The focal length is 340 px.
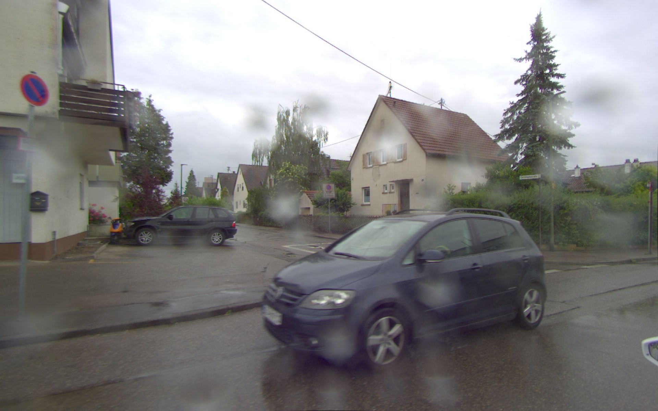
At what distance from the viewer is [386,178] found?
82.1ft

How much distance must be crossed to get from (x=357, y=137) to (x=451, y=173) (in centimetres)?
823

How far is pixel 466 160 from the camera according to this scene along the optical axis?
24.1 m

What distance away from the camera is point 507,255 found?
4435 mm

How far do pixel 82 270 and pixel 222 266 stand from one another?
2.95 metres

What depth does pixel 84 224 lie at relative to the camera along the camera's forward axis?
50.5 feet

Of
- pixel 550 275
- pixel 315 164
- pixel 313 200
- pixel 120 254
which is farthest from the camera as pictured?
pixel 315 164

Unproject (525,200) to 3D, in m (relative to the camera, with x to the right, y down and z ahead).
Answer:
(8.02, -0.30, 13.98)

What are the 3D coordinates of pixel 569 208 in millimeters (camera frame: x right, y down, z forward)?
(10156, 22, 14415)

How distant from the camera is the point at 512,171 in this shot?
15.3 metres

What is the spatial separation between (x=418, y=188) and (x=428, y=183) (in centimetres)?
67

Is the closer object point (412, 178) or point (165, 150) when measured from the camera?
point (412, 178)

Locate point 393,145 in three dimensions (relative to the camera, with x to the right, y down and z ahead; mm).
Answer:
(4484, -4358, 24443)

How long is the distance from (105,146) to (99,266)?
256 inches

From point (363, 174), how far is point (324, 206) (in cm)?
419

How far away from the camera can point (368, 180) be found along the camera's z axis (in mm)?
26900

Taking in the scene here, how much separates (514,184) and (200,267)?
589 inches

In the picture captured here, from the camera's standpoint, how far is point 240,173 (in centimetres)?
5722

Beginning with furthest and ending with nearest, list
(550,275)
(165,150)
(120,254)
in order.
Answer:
1. (165,150)
2. (120,254)
3. (550,275)

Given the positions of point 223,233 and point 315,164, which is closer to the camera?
point 223,233

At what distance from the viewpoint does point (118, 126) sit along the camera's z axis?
9.65 metres

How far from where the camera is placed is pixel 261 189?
40.9 m
